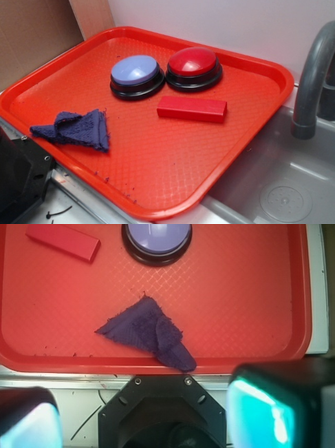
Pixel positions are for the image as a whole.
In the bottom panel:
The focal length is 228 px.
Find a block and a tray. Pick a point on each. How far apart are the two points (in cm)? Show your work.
Block: at (63, 239), depth ~ 26.6 cm
Tray: at (252, 309), depth ~ 28.4 cm
Difference across the image ~ 24.7 cm
Depth difference = 28.4 - 26.6 = 1.8 cm
Straight-line distance = sqrt(difference across the image**2 + depth difference**2) = sqrt(24.7**2 + 1.8**2) = 24.8 cm
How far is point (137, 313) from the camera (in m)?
0.26
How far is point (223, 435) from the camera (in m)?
0.26
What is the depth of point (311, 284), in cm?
29.0
